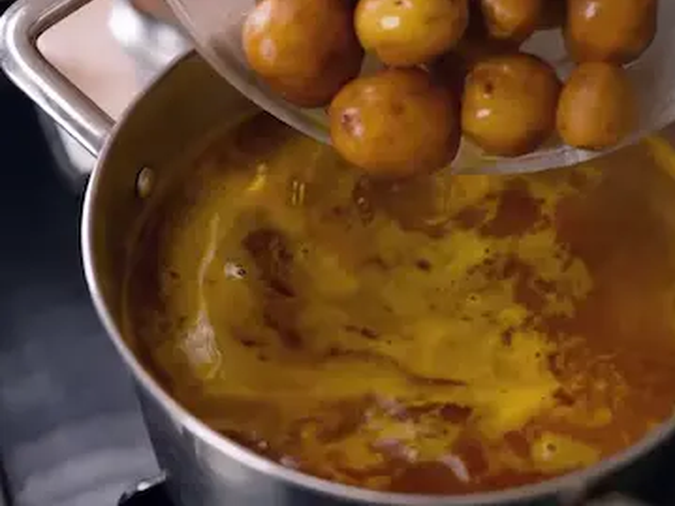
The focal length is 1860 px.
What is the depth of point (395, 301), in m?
0.73
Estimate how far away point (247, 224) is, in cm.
75.3
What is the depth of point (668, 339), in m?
0.72
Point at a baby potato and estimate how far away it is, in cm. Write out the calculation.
Location: (395, 123)
Endpoints: (329, 117), (459, 128)
Apparent size = √((459 − 329)² + (128 − 117)²) = 130 px
True size ≈ 4.3 cm
Depth = focal length × true size ÷ apparent size = 1860 × 4.3 ÷ 130 = 61.5 cm
